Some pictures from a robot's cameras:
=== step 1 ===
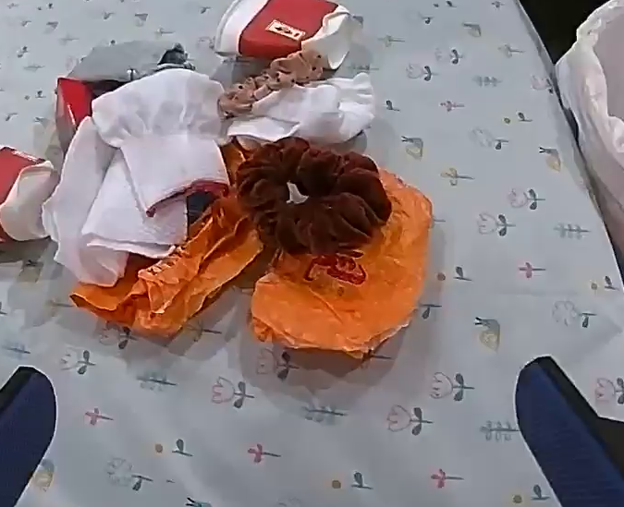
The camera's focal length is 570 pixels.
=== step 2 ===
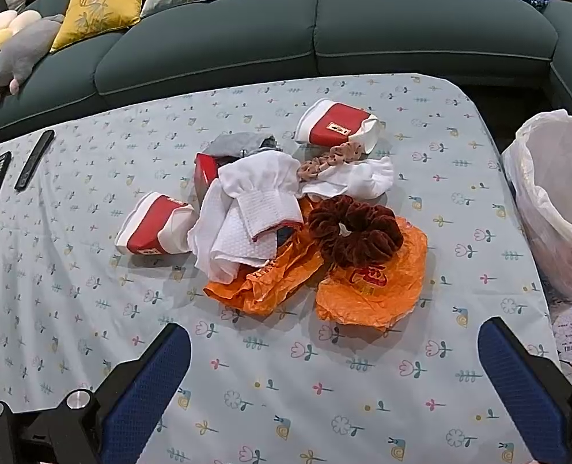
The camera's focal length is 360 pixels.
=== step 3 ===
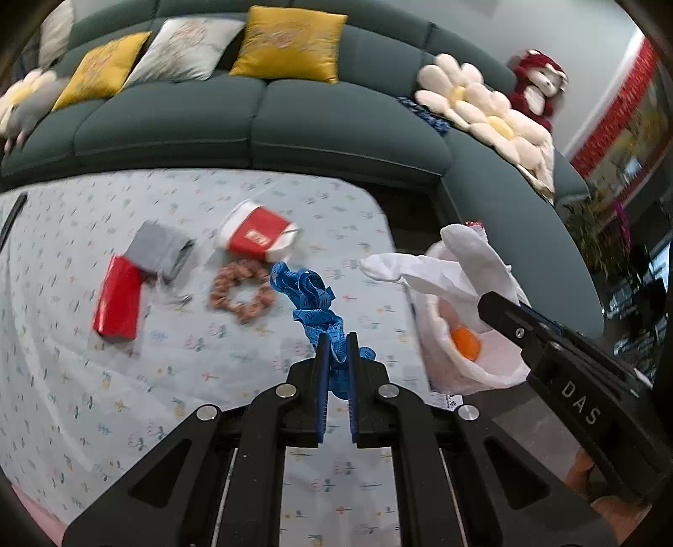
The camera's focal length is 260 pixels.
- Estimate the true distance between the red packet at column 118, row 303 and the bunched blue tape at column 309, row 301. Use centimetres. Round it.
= 23
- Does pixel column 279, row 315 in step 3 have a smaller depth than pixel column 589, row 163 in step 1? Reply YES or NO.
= YES.
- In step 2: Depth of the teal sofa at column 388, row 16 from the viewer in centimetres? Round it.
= 76
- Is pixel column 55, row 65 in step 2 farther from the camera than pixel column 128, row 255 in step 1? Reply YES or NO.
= YES.
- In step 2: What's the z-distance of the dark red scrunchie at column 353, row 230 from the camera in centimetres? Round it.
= 34
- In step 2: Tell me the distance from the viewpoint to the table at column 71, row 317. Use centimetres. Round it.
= 37
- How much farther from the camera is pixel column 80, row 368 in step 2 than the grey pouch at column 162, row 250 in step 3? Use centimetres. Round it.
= 7
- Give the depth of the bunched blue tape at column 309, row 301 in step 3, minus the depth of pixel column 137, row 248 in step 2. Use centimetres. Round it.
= -23
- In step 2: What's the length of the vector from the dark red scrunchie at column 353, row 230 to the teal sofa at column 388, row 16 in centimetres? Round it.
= 72
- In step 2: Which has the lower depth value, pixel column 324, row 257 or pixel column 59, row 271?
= pixel column 324, row 257
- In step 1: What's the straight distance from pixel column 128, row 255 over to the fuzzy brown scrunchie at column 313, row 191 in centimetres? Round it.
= 12
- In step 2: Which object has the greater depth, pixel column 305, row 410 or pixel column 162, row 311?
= pixel column 162, row 311
